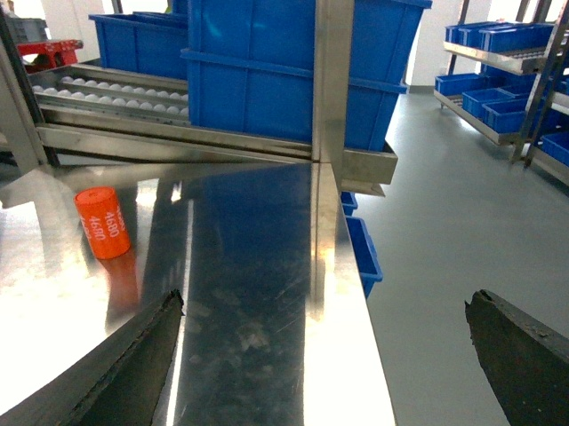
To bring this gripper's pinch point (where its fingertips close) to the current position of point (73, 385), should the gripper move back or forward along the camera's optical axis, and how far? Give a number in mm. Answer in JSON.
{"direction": "back", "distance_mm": 34}

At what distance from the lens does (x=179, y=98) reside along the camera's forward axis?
3.595 ft

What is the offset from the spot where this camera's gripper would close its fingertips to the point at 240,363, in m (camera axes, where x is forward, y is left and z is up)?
(0.223, 0.055, -0.109)

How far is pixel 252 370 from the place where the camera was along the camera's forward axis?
31.8cm

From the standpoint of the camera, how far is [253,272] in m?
0.44

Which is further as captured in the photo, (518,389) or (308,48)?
(308,48)

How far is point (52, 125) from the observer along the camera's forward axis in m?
0.75

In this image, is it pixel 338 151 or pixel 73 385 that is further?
pixel 338 151

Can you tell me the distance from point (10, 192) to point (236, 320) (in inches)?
21.63

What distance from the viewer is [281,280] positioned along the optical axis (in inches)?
16.90

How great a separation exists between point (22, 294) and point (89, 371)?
0.43m

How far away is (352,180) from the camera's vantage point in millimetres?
841

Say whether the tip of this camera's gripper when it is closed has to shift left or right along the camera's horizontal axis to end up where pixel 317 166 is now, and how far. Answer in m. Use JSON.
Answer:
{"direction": "right", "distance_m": 0.047}

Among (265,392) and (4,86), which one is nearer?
(265,392)

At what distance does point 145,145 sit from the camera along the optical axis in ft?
2.49

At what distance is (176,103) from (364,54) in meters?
0.57

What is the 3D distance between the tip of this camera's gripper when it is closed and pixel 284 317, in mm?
286

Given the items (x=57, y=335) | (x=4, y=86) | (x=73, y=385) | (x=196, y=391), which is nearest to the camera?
(x=73, y=385)

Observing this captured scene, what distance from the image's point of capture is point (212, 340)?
1.139ft

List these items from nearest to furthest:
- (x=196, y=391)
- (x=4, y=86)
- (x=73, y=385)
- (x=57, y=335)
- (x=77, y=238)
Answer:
(x=73, y=385)
(x=196, y=391)
(x=57, y=335)
(x=77, y=238)
(x=4, y=86)

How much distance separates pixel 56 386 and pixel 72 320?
0.36 m

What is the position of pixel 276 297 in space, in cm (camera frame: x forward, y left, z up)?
(40.2, 1.6, -8.8)

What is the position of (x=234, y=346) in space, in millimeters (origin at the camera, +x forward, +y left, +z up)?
(342, 55, -122)

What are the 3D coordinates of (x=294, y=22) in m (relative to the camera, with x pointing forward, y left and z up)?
(0.704, -0.007, 0.395)

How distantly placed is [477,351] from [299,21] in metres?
0.74

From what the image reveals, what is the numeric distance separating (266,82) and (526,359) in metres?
0.77

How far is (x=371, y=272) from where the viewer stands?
101.2 centimetres
